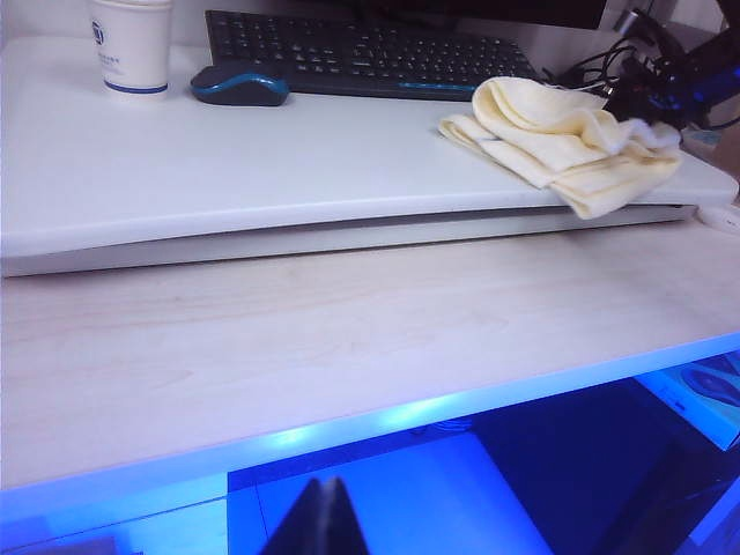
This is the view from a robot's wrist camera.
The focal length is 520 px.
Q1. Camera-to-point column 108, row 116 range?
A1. ~17.1 inches

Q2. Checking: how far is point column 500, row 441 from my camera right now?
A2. ~39.4 inches

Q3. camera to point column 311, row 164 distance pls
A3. ~16.8 inches

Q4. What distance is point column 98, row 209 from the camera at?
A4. ~12.8 inches

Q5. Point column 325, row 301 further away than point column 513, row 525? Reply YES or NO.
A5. NO

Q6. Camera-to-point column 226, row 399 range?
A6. ~11.4 inches

